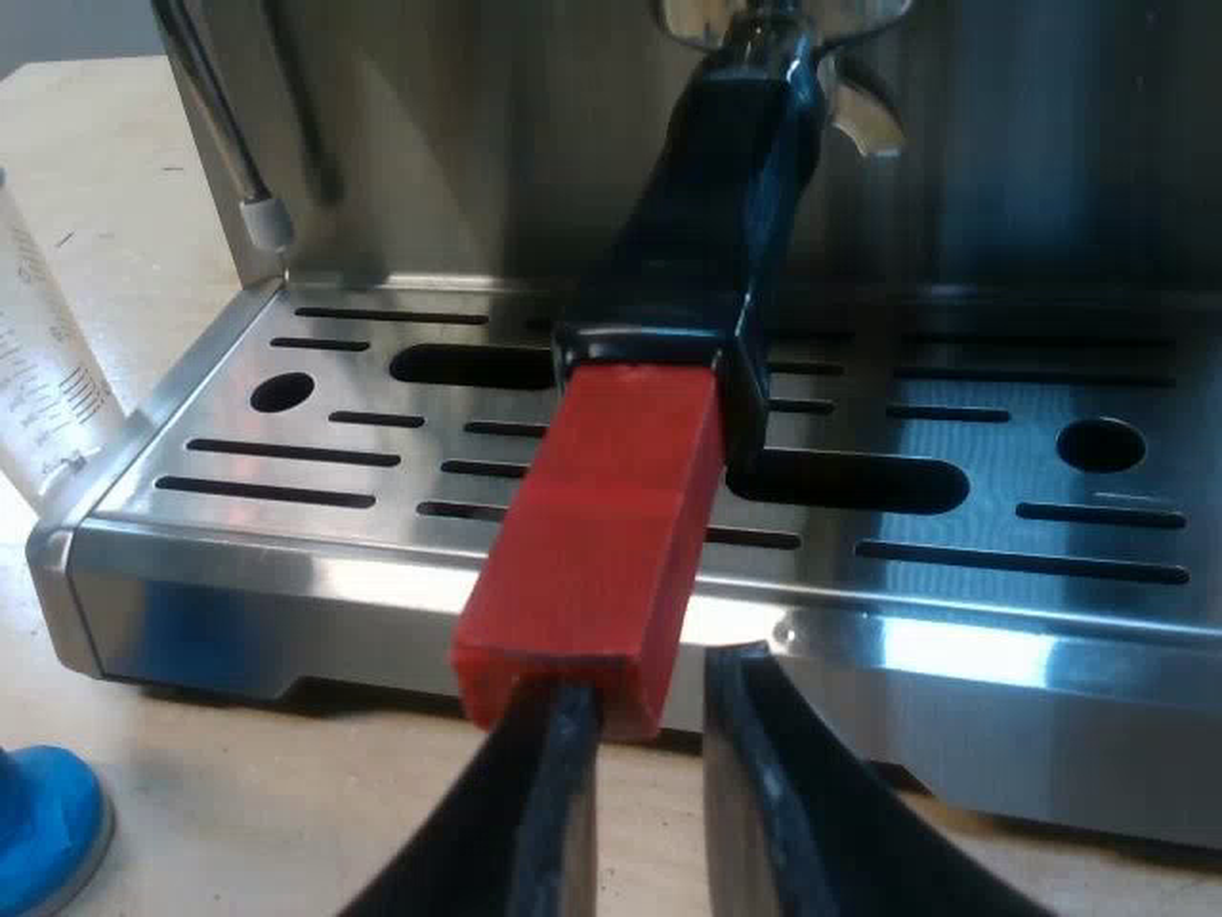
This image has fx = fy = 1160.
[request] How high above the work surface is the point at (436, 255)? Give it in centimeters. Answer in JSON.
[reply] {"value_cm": 6.6}
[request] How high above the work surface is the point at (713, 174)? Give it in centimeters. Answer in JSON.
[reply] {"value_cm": 16.2}
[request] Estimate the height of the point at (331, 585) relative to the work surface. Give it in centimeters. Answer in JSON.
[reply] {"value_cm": 5.3}
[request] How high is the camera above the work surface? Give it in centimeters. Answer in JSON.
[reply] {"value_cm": 25.0}
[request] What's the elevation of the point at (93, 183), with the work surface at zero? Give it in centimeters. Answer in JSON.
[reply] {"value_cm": 0.0}
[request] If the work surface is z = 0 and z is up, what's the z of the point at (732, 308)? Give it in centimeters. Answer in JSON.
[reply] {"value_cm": 16.3}
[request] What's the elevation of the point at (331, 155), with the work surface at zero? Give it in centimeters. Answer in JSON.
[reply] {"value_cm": 10.0}
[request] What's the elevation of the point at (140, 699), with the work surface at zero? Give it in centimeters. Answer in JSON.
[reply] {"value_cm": 0.0}
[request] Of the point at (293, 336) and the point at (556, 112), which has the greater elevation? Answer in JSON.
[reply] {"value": "point at (556, 112)"}
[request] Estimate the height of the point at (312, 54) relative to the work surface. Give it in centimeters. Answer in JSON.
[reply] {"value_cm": 13.1}
